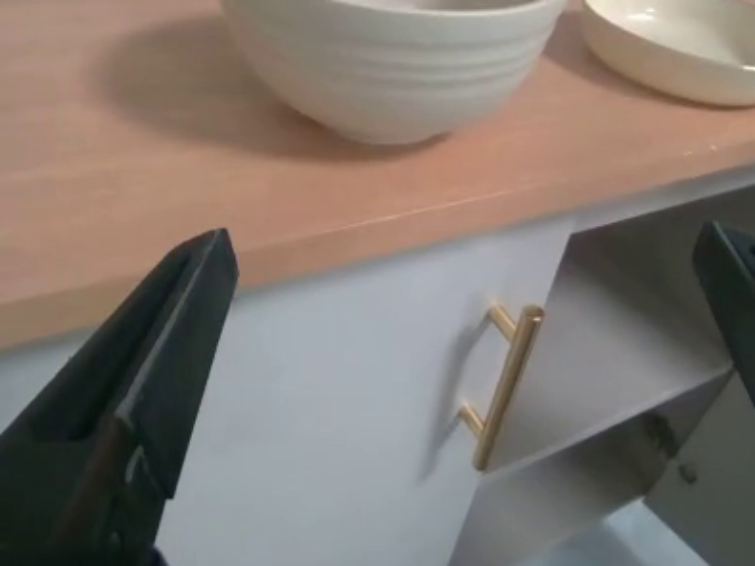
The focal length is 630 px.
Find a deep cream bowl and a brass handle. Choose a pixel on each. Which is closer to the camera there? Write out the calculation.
Deep cream bowl: pixel (388, 33), depth ≈ 19.3 cm
Brass handle: pixel (520, 330), depth ≈ 30.8 cm
Comparison: 19.3 < 30.8
Closer to the camera: deep cream bowl
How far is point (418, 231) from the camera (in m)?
0.212
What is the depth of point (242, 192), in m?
0.202
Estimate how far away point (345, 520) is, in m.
0.364
